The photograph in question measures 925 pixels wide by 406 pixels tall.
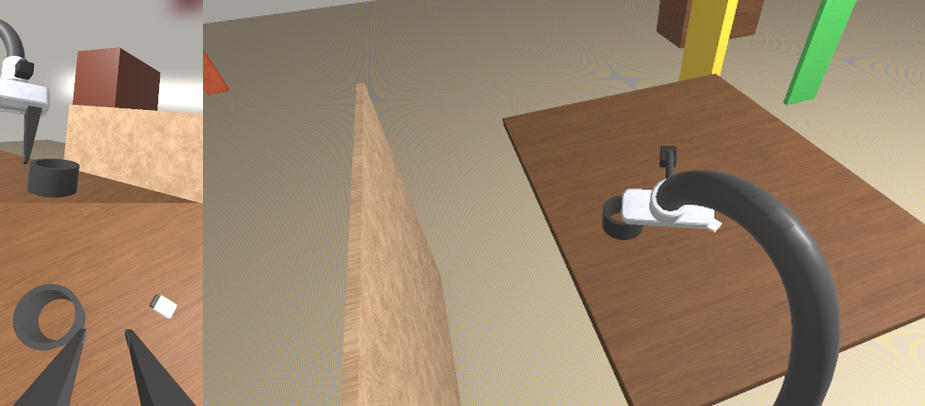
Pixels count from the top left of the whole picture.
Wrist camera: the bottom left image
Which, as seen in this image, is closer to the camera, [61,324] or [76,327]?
[76,327]

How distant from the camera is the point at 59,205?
0.271 meters

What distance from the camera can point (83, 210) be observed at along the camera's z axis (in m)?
0.270

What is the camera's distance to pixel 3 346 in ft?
0.631

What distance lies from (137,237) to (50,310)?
0.248 m

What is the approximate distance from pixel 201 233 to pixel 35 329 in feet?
1.379

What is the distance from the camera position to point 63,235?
0.251 m

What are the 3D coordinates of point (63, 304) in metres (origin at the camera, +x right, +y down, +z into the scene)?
(-0.072, 0.000, 0.212)

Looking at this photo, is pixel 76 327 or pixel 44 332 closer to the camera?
pixel 76 327

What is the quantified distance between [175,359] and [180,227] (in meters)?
0.303

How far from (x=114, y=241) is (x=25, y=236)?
0.196m

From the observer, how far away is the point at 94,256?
0.239 meters

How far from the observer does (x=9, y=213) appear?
26.1cm

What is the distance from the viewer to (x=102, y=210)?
0.892ft

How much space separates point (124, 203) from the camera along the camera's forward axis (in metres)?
0.279

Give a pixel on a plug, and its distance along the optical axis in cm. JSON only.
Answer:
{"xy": [163, 306], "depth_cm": 20.5}

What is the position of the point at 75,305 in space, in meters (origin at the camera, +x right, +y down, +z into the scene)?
(-0.038, 0.002, 0.163)
